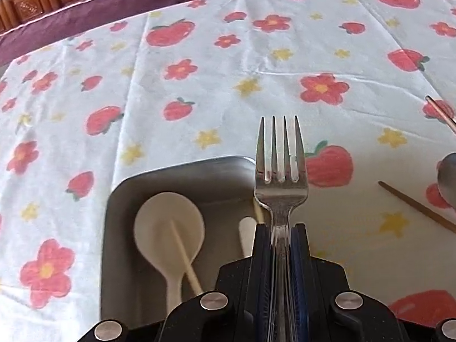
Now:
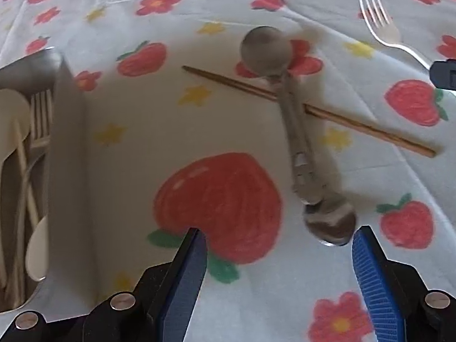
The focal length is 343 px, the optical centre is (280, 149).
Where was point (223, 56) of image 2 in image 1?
[412, 176]
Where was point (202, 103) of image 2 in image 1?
[401, 234]
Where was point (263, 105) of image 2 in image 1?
[455, 242]
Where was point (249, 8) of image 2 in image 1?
[422, 115]
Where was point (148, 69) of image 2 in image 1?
[337, 181]
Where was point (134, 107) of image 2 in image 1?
[331, 229]
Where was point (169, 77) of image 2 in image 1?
[363, 196]
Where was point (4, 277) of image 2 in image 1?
out of view
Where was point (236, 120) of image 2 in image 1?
[434, 256]
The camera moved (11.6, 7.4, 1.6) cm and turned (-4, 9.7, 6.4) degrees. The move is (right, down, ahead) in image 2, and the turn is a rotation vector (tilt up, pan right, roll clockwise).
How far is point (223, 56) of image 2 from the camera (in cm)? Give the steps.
Same point in image 1: (412, 176)
Lens distortion: too large to triangulate
Depth by eye ≈ 28.5 cm
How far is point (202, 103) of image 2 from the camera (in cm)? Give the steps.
Same point in image 1: (401, 234)
Lens distortion: too large to triangulate
Depth by eye ≈ 25.2 cm
